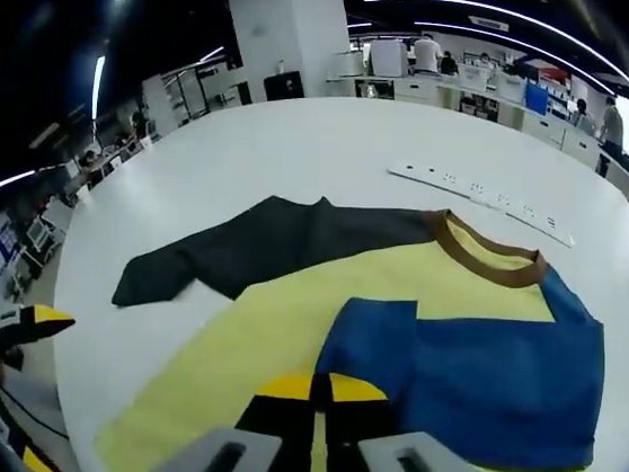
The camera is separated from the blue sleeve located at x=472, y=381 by 4.1 inches.
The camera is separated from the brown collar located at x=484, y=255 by 7.2 inches.
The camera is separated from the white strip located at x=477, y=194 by 10.4 inches.
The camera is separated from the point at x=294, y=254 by 8.8 inches.
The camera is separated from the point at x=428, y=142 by 16.1 inches.
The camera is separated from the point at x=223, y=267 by 8.5 inches.
